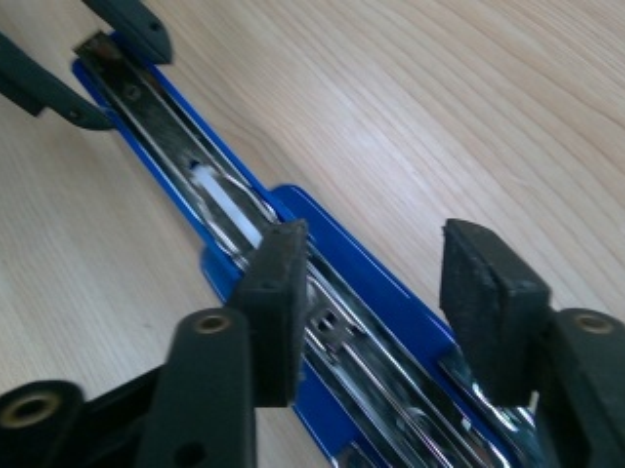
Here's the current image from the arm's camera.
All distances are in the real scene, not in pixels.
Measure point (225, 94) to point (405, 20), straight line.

roughly 8.6 cm

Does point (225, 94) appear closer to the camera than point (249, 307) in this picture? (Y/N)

N

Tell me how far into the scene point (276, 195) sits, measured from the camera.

roughly 15.7 cm

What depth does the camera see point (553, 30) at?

roughly 17.1 cm

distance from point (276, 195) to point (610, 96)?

roughly 13.6 cm

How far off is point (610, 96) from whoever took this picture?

roughly 15.8 cm

